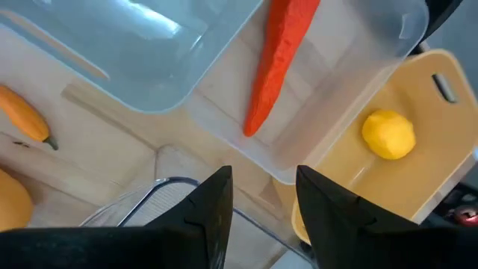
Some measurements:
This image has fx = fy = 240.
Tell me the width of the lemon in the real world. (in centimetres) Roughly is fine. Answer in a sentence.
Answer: I'd say 6 cm.
